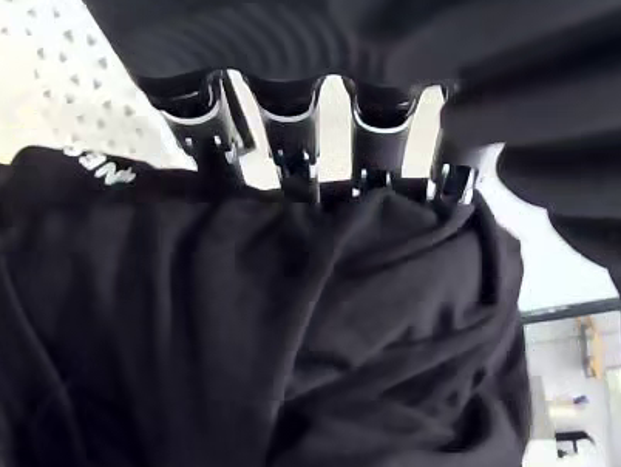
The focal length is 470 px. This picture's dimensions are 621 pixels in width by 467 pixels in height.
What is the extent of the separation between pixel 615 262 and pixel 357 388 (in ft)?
0.22

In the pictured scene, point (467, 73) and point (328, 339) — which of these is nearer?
point (467, 73)

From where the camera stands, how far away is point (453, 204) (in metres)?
0.12

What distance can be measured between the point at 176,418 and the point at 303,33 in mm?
89

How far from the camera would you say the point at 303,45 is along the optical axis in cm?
8.3

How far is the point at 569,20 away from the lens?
0.06 m

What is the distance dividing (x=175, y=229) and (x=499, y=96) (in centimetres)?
8.4

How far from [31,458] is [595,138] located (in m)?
0.14

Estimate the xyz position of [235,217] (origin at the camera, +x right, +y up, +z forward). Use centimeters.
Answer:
(-1.9, 0.4, 12.7)

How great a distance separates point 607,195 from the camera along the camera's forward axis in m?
0.08

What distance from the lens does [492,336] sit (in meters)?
0.12

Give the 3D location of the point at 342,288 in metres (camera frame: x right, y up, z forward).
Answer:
(0.008, -0.013, 0.114)

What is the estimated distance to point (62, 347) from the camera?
0.13m

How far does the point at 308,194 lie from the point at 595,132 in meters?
0.08

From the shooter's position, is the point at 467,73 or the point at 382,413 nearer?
the point at 467,73

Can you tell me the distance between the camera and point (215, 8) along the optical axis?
81 millimetres

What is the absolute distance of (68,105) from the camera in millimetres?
271

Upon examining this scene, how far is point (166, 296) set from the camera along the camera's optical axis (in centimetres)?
11.9

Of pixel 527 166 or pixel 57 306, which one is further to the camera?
pixel 57 306

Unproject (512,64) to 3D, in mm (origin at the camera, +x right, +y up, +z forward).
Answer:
(30, 25, 68)

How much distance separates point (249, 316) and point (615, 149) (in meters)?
0.08
